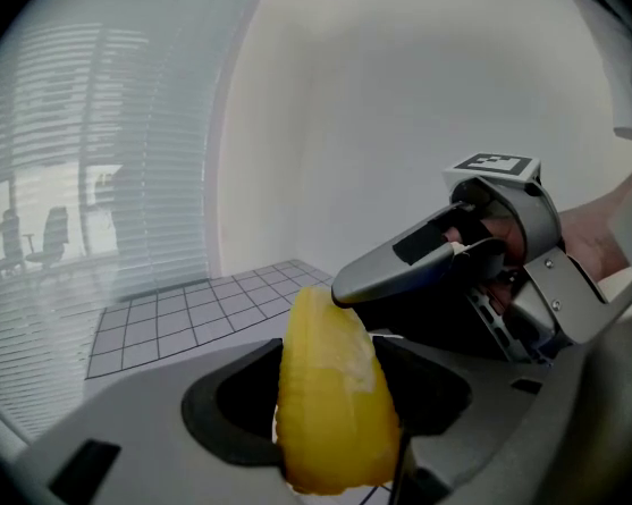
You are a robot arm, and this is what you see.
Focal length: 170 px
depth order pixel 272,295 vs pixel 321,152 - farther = pixel 321,152
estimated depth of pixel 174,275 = 373mm
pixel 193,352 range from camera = 214mm
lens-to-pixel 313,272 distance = 538mm
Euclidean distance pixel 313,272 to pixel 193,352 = 385mm
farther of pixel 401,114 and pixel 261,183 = pixel 261,183
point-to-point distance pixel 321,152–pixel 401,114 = 252mm
